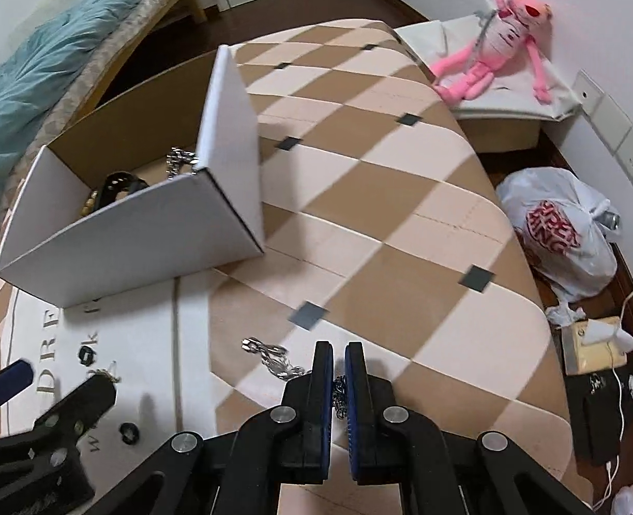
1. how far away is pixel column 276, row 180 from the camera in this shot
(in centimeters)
Its depth is about 19.4 cm.
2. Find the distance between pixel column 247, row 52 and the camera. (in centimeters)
I'd estimate 29.9 cm.
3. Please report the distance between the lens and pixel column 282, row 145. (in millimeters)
The depth is 208 mm.
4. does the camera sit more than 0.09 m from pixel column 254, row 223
Yes.
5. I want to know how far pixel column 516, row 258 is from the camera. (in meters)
It's about 0.140 m away.
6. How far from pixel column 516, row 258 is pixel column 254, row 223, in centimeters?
My estimate is 13.6 cm.
